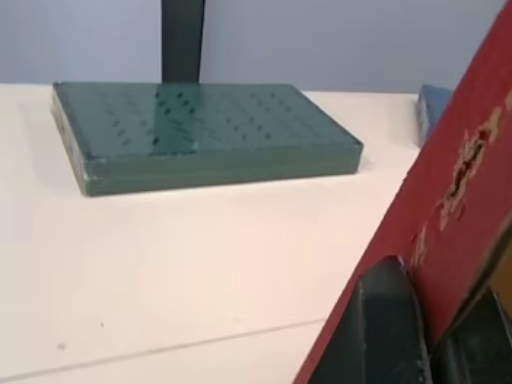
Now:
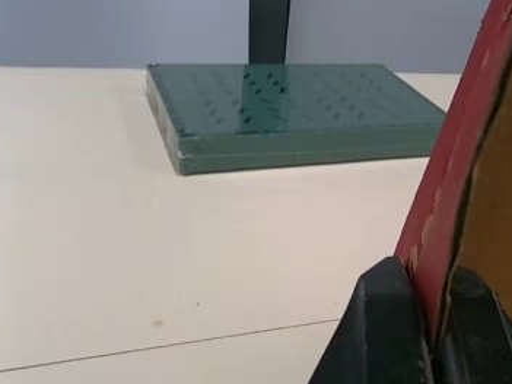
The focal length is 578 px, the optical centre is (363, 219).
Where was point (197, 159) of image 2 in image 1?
[104, 181]
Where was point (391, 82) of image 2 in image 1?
[300, 102]
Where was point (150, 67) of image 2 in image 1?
[56, 86]
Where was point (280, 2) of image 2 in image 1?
[192, 19]
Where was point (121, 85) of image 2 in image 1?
[24, 102]
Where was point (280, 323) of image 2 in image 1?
[186, 340]
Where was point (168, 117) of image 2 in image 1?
[74, 138]
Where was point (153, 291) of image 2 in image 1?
[58, 313]
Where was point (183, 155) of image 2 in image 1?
[89, 177]
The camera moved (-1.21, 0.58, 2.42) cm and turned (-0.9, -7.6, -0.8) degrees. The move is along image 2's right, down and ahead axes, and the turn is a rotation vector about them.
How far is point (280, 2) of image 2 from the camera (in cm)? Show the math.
In image 1: (192, 19)
Lens distortion: small
With the camera's turn undone = (192, 19) rotated by (0.9, 7.6, 0.8) degrees = (275, 13)
Disparity in y = 13 - 2 = 11 px
Pixels from centre = 13 - 219 = -206 px
Depth = (focal length * move down - pixels from centre * move ahead) / disparity = (578 * 0.58 - (-206) * 2.42) / 11 = (335.24 - (-498.52)) / 11 = 833.76 / 11 = 75.8 cm
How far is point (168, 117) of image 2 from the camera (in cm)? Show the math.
In image 1: (74, 138)
Lens distortion: small
With the camera's turn undone = (74, 138) rotated by (0.9, 7.6, 0.8) degrees = (165, 130)
Disparity in y = 130 - 117 = 13 px
Pixels from centre = 130 - 219 = -89 px
Depth = (focal length * move down - pixels from centre * move ahead) / disparity = (578 * 0.58 - (-89) * 2.42) / 13 = (335.24 - (-215.38)) / 13 = 550.62 / 13 = 42.4 cm
